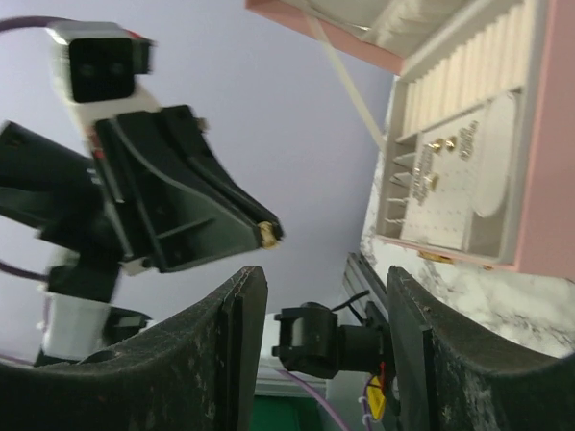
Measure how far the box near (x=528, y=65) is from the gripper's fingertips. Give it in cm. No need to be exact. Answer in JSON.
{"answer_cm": 16}
